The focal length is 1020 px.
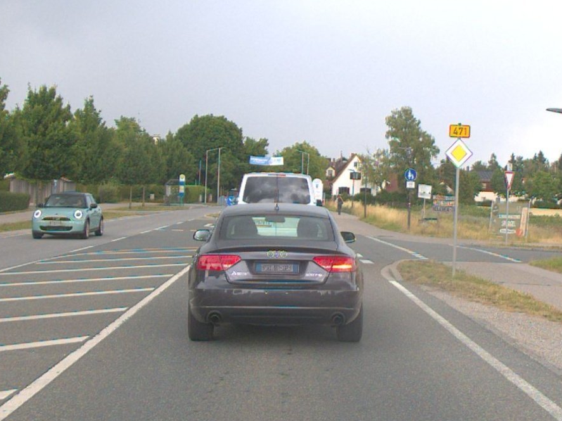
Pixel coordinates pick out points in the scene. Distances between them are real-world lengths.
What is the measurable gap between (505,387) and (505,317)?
564 cm

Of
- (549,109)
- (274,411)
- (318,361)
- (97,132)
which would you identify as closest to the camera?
(274,411)

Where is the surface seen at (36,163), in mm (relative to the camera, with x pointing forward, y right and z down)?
(55298, -13137, -2386)

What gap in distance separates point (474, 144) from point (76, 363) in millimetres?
12504

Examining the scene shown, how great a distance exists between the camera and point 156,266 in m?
21.4

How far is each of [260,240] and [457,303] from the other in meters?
6.29

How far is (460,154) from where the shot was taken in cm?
2021

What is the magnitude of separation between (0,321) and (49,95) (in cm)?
4554

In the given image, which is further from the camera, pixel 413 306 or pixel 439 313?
pixel 413 306

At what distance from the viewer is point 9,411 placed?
23.8 ft

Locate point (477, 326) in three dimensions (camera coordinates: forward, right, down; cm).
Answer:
(1207, 233, 132)

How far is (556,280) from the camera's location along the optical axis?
22678 mm

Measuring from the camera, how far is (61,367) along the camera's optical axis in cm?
904

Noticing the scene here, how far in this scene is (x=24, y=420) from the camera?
6900 mm

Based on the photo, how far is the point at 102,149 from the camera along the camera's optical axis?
224 ft

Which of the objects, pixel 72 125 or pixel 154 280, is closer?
pixel 154 280

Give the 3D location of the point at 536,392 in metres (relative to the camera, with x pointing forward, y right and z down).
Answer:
(7.99, 2.01, 1.36)

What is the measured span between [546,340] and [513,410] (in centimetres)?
457

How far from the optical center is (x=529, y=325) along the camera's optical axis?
42.6 ft

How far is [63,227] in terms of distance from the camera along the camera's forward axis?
32.8 m

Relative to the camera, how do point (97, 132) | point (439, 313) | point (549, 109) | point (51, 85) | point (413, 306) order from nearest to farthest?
1. point (439, 313)
2. point (413, 306)
3. point (549, 109)
4. point (51, 85)
5. point (97, 132)

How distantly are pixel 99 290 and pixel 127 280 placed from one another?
2.23 m

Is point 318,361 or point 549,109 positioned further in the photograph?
point 549,109
